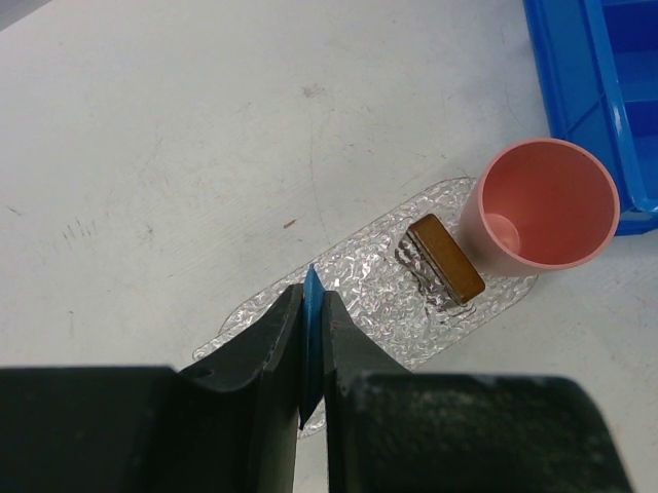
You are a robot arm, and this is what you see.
How far is the pink cup seen at x=544, y=205 from me, looking through this camera? Tell me briefly.
Roughly 283 mm.
How far is the small brown block seen at x=444, y=258 from me, looking through this camera? Tell me briefly.
Roughly 251 mm.
How far is pixel x=87, y=383 from me, looking through this camera? Tell me briefly.
Roughly 33 mm.
How far is pixel x=630, y=433 from me, looking through this camera? Tell me briefly.
Roughly 296 mm.
How far is the light blue toothpaste tube seen at x=313, y=289 from me, looking through this camera? Tell me briefly.
Roughly 133 mm.
How far is pixel x=291, y=370 from me, looking through this camera? Tell me briefly.
Roughly 76 mm.
